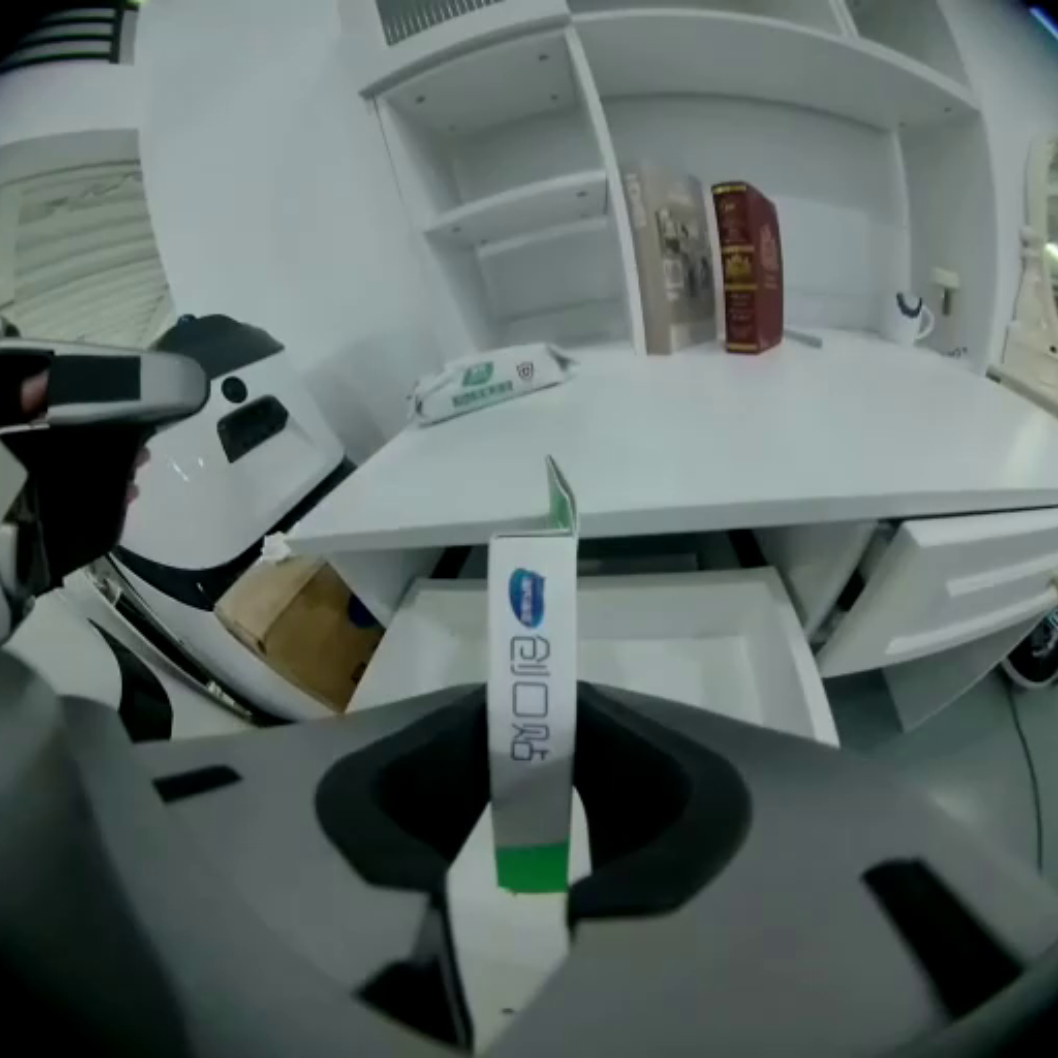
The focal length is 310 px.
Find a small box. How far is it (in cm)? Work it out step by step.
Pixel: (534, 664)
Endpoints: (486, 675), (577, 675)
Span in the image = 577 - 486 = 91 px
Physical span ≈ 2.7 cm
Distance from the camera = focal length · physical span / span in the image = 310 · 2.7 / 91 = 9.2 cm
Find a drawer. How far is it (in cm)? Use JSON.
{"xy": [678, 633], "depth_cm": 27.1}
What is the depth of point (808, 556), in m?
0.188
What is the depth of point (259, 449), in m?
0.472
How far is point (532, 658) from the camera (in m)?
0.088
